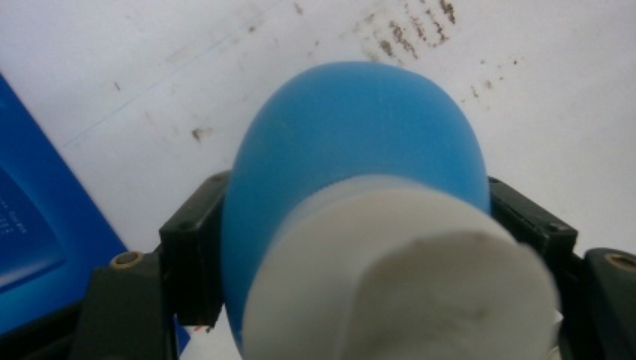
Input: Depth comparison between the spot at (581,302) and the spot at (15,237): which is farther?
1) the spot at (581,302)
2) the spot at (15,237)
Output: 2
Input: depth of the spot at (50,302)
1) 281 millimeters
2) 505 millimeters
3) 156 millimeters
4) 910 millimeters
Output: 3
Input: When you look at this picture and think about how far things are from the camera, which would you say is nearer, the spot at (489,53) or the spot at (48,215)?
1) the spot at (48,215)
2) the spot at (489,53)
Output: 1
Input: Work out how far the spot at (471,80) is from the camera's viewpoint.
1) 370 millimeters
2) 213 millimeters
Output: 2
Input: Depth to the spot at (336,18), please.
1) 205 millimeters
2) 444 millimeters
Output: 1
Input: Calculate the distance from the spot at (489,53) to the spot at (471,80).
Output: 20 millimeters.
